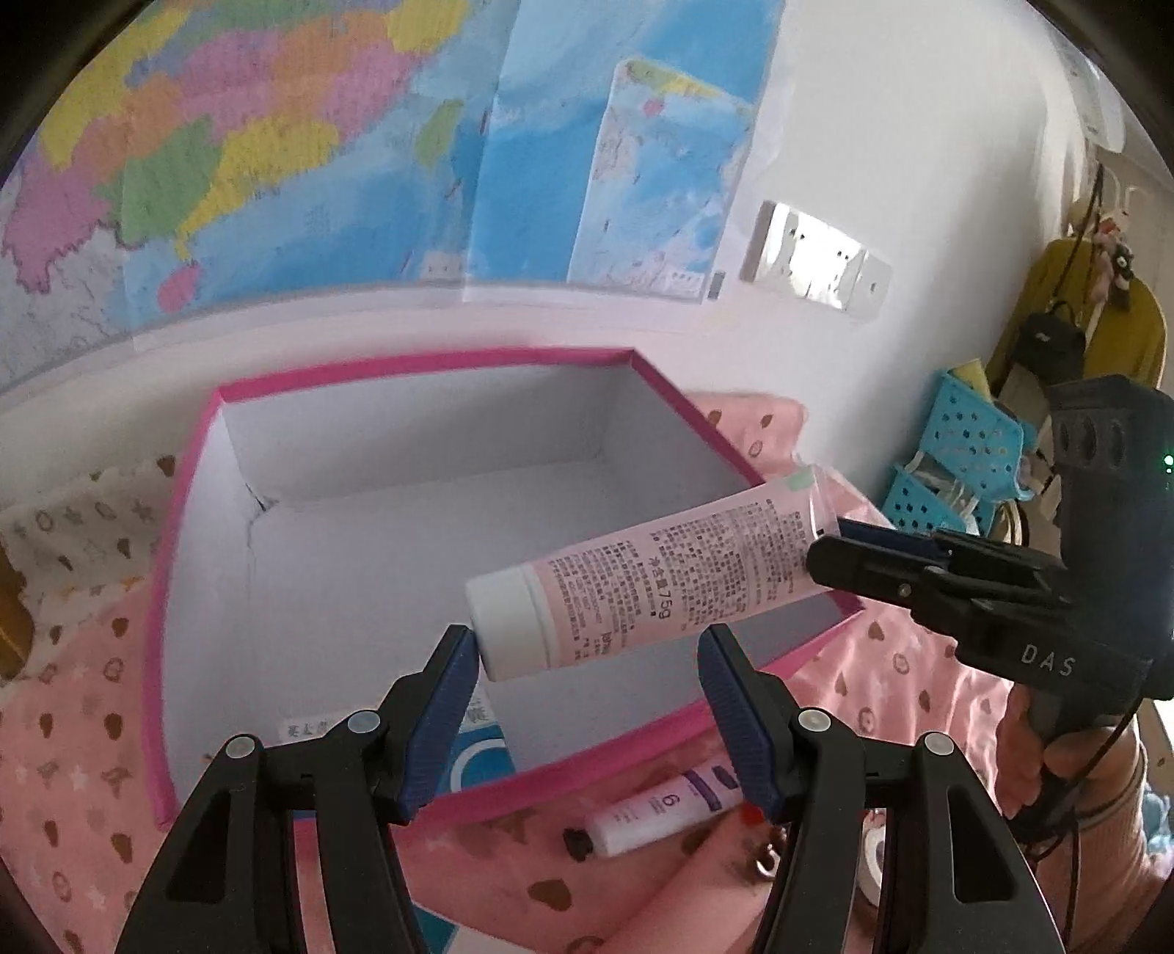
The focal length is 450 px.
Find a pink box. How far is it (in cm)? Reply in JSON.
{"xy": [340, 501], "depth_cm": 29.1}
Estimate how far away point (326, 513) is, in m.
0.280
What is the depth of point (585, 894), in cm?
15.7
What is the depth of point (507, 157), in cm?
21.6
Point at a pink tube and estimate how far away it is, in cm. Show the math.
Location: (723, 561)
Edge pixels: (639, 525), (676, 637)
Apparent size = sqrt((676 - 639)**2 + (637 - 525)**2) = 118 px
True size ~ 3.6 cm
Depth = focal length * true size / apparent size = 450 * 3.6 / 118 = 13.7 cm
